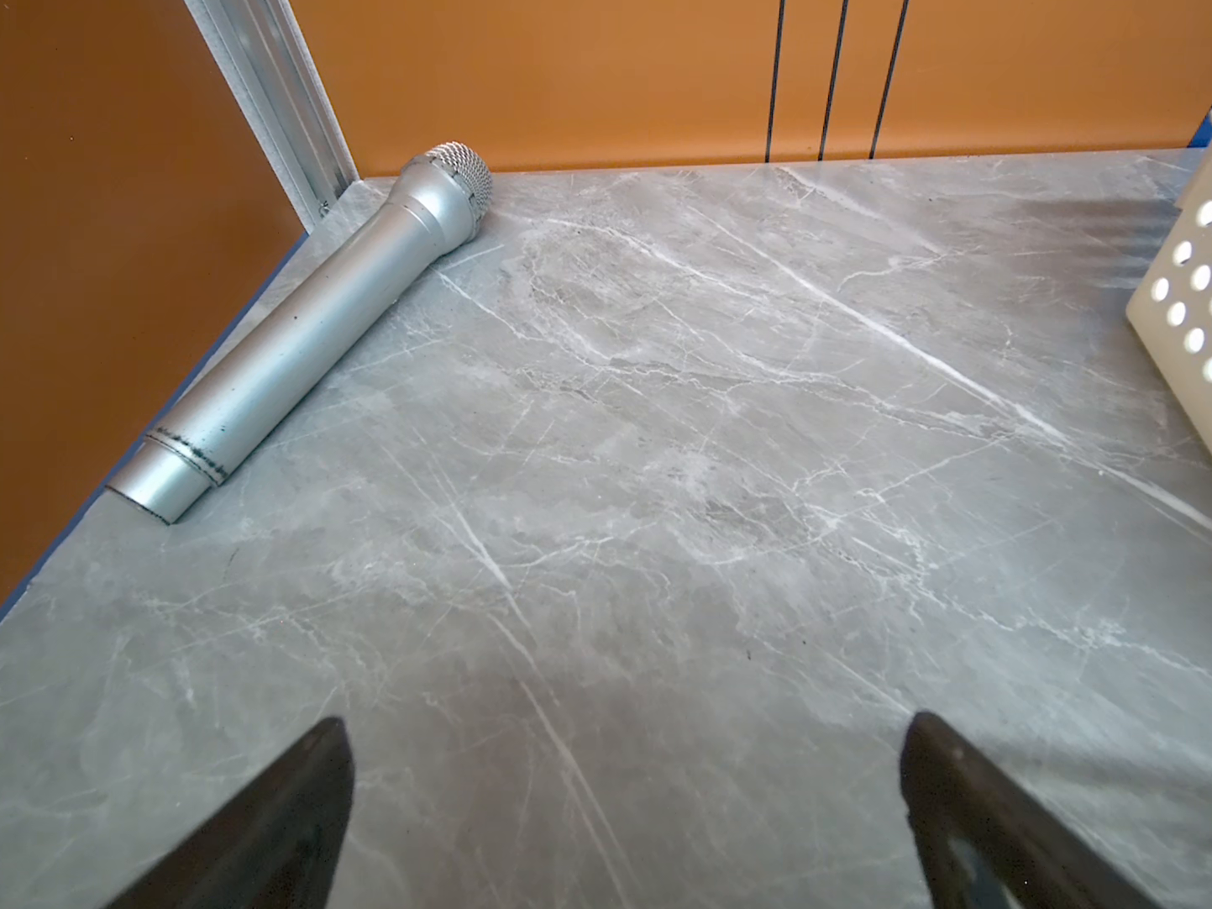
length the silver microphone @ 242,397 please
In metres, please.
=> Roughly 0.224m at its longest.
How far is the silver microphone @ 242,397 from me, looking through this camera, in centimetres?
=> That's 23.4cm.
